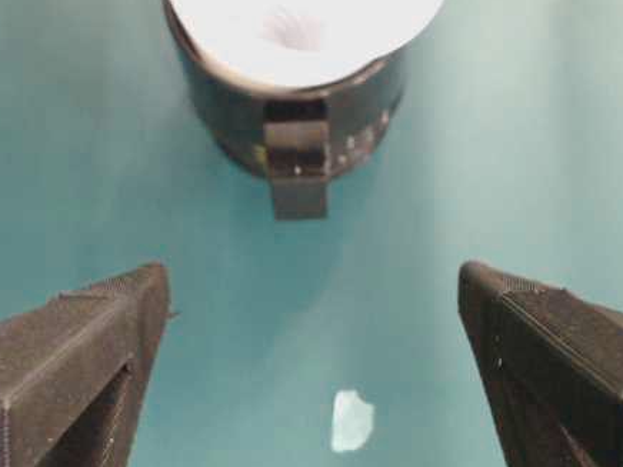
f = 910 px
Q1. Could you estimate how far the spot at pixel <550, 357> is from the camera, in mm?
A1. Estimated at 119 millimeters.

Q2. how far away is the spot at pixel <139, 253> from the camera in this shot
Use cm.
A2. It's about 28.9 centimeters away.

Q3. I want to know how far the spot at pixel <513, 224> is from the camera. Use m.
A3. Approximately 0.289 meters.

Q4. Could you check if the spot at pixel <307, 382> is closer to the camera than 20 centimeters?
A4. no

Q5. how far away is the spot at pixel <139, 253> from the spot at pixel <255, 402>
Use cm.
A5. roughly 6.1 centimeters

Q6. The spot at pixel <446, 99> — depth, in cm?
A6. It's roughly 30.6 centimeters from the lens.

